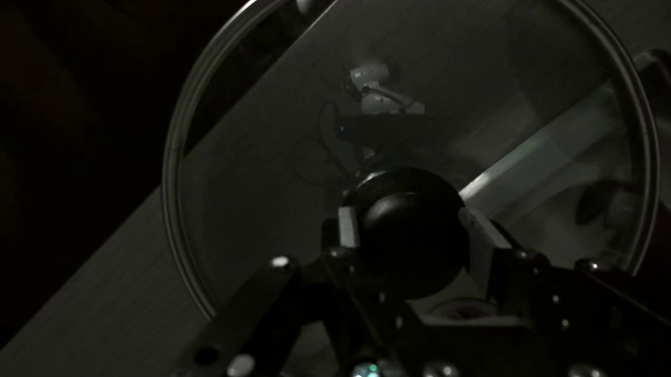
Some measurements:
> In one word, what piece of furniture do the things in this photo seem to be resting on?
Table
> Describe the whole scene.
In a dimly lit view, a dark gripper holds the black knob of a round, see-through lid with a metallic rim. Through the glass, a greyish surface can be seen with a dark object, thin cables and some small pale items on it. The upper left of the photo is almost completely black.
> what is distance of the dark knob at column 412, row 256 to the camera
The camera is 158 millimeters from the dark knob at column 412, row 256.
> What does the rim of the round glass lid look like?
It is a shiny, metallic-looking band that runs around the edge of the glass.
